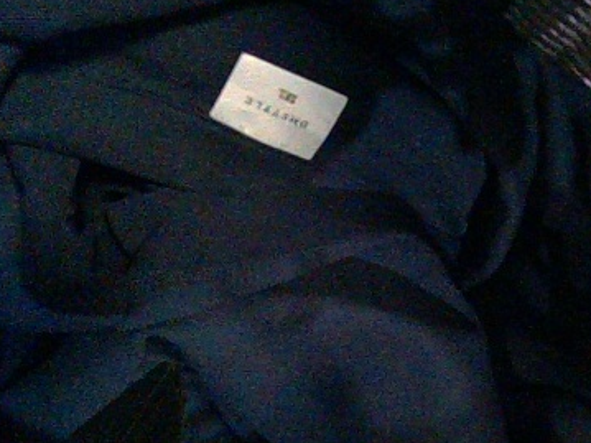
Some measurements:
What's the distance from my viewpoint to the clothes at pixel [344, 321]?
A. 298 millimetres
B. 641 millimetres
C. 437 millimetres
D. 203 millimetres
D
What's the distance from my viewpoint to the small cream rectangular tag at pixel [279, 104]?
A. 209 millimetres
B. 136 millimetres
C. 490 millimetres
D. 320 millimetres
A
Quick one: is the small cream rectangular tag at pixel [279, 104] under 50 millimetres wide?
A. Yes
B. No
A
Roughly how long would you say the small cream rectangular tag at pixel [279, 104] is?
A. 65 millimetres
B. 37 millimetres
B
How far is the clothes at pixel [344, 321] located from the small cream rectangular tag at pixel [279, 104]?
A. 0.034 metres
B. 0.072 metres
B
